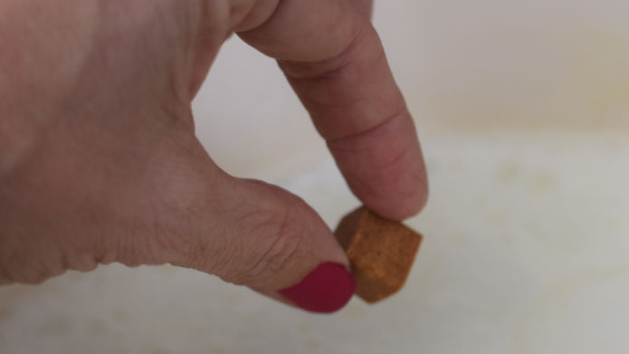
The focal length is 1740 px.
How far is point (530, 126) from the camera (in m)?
0.436
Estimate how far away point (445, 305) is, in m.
0.387
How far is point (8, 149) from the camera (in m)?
0.280
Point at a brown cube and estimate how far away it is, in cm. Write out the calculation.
Pixel: (376, 253)
Opposite edges: (359, 207), (392, 294)
Size in the image = sqrt((392 - 359)**2 + (294 - 207)**2) = 93 px
Actual size ~ 1.9 cm
Distance = focal length * actual size / size in the image = 1740 * 1.9 / 93 = 35.5 cm
